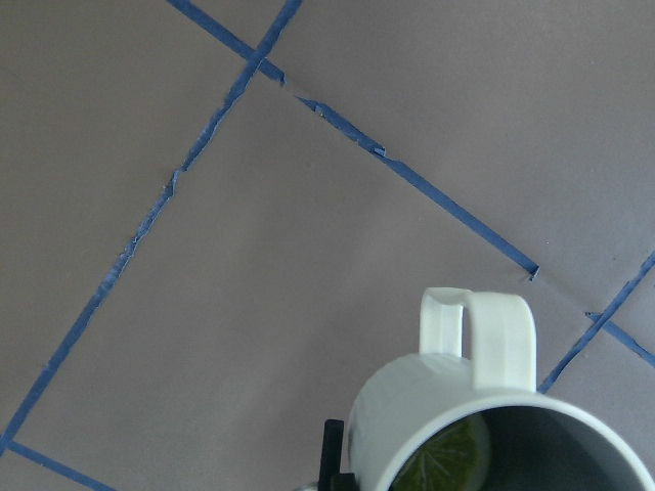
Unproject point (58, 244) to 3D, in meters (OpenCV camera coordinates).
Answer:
(-0.215, -0.003, 0.379)

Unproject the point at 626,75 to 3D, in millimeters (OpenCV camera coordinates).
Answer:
(252, -146, 399)

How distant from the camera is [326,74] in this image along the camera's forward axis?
0.371 m

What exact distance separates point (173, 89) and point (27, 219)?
6.06 inches

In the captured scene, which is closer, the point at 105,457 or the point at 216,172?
the point at 216,172

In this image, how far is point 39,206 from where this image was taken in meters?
0.370

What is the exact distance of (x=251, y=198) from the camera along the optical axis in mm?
388

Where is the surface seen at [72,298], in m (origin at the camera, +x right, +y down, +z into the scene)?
(-0.210, 0.041, 0.390)

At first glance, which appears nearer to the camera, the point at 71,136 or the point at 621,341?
the point at 71,136

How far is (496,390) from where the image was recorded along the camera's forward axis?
151 mm

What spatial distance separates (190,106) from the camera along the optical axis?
14.40 inches

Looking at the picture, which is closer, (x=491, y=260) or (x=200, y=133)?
(x=200, y=133)

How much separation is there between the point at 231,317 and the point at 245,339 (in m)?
0.023

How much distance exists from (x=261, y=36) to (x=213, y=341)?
25.2 centimetres

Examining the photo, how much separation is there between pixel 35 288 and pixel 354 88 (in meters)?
0.304

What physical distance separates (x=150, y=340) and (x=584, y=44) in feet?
1.437

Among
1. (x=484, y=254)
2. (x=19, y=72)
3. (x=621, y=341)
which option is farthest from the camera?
(x=621, y=341)

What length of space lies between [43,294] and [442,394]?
0.356 m

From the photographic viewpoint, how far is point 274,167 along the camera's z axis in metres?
0.384

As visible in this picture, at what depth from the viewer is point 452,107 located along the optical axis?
1.277ft

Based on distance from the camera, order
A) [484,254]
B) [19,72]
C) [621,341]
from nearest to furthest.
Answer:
[19,72]
[484,254]
[621,341]

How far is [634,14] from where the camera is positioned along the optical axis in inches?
15.24

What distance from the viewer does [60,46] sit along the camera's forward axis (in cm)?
34.5
